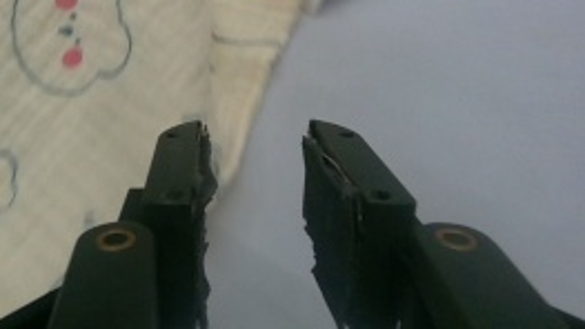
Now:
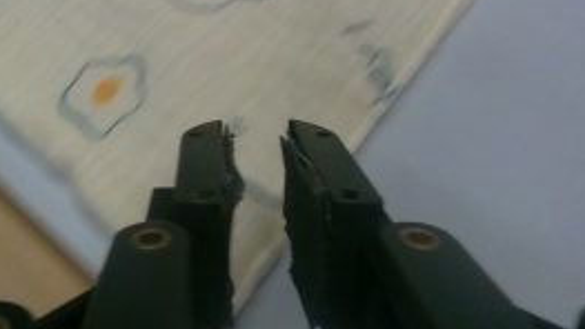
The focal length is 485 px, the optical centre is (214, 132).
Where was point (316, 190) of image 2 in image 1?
on the gripper
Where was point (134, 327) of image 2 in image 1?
on the gripper
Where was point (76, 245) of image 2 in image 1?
out of view
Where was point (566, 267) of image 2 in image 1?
out of view
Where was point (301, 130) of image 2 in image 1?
on the gripper
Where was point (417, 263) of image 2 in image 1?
on the gripper
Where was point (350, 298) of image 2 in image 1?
on the gripper
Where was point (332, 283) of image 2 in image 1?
on the gripper
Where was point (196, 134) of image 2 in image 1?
on the gripper
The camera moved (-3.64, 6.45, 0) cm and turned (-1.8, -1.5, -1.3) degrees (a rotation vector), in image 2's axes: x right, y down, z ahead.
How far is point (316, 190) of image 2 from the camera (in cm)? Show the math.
In image 1: it moves with the camera, so can't triangulate
Estimated depth ≈ 7.9 cm
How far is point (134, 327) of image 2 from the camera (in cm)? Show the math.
In image 1: it moves with the camera, so can't triangulate
Estimated depth ≈ 5.4 cm
